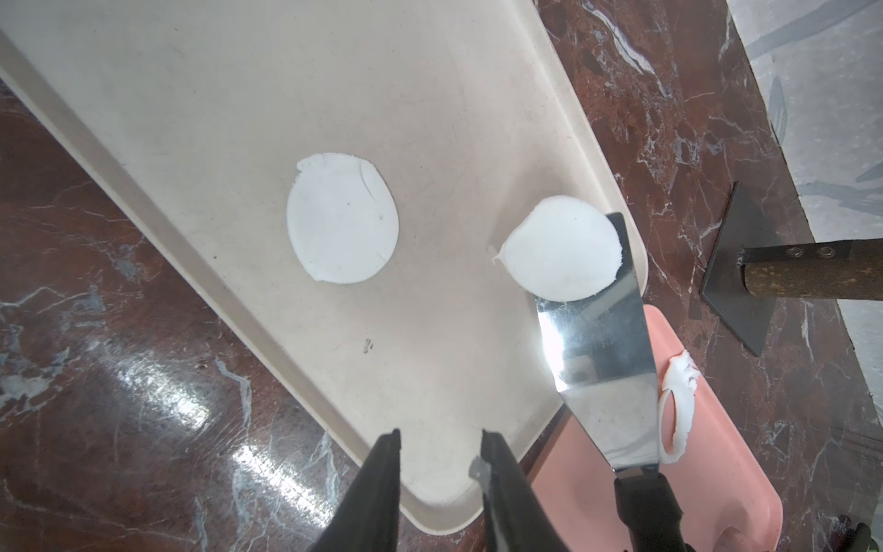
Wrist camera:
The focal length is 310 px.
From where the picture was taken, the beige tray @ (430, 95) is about 20cm away.
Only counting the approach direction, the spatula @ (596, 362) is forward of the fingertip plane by 8cm.
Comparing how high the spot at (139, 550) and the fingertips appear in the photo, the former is lower.
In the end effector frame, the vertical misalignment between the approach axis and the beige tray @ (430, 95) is 9cm up.
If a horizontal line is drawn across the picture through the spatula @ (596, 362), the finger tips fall below it.
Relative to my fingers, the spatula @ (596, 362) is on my right.
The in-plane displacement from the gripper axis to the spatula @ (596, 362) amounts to 10cm right and 4cm down.
